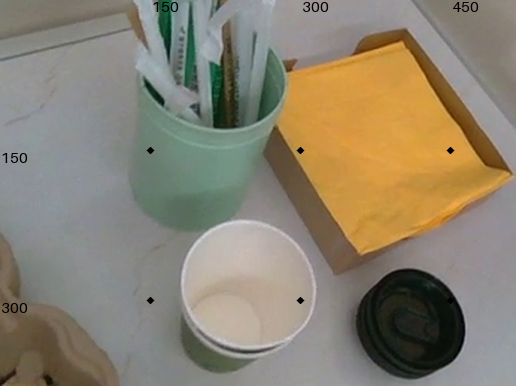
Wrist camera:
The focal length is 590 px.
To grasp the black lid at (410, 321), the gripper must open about 9.3 cm.
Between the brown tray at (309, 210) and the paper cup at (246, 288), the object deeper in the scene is the brown tray.
